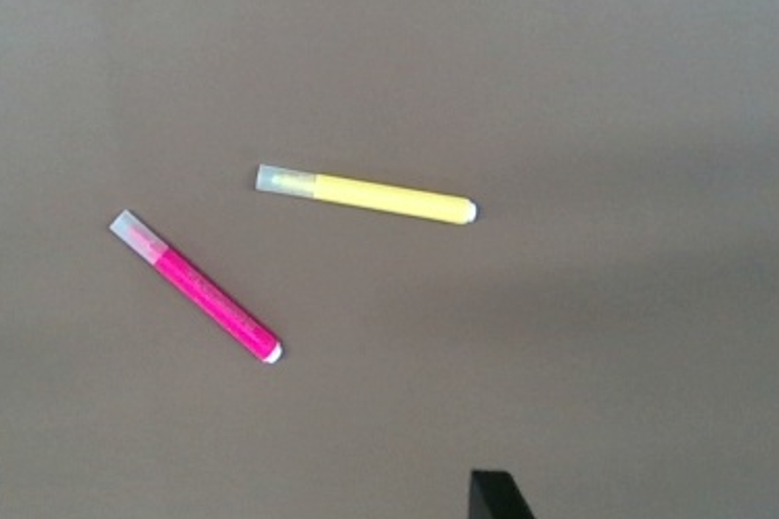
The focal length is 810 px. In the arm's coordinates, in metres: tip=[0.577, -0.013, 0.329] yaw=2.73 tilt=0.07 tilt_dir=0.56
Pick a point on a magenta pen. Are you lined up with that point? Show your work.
Magenta pen: pixel (179, 272)
Going straight down, the gripper lands at: (293, 196)
Error right in the picture ≈ -0.070 m
Error up in the picture ≈ -0.048 m
Picture right, in the arm's axes = (cos(yaw), sin(yaw)) = (cos(2.73), sin(2.73)) = (-0.916, 0.400)
Picture up, in the arm's axes = (-sin(yaw), cos(yaw)) = (-0.400, -0.916)
Move = error right × picture right + error up × picture up = -0.070 × (-0.916, 0.400) + (-0.048) × (-0.400, -0.916) = (0.083, 0.016) m
New position = tip + move = (0.577, -0.013) + (0.083, 0.016) = (0.660, 0.003) m
Length of the move = √(0.083² + 0.016²) = 0.085 m
Lined up (within 0.02 m)? 0.085 ≥ 0.02, so no
